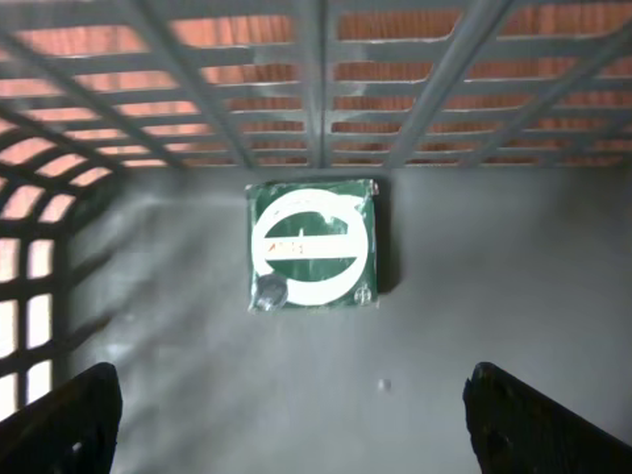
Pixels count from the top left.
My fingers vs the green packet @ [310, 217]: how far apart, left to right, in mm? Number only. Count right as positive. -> +11
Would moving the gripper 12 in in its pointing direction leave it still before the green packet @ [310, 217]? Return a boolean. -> False
